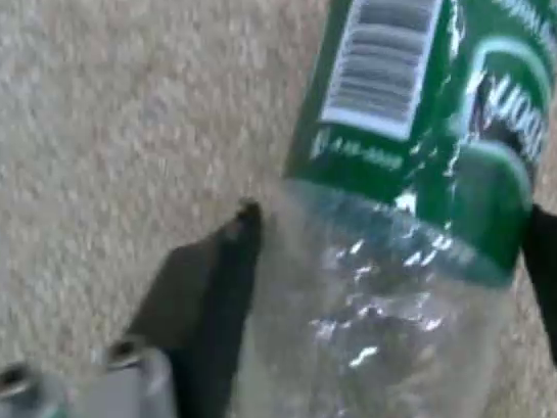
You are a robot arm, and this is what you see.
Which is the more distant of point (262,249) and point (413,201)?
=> Point (262,249).
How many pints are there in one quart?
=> There are two pints in one quart.
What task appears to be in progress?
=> Grasping a plastic bottle.
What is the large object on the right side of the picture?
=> It is a clear plastic bottle with a green label.
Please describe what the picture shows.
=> The picture is a blurry close-up of a transparent bottle with a green label between dark gripper fingers, above a speckled beige surface.
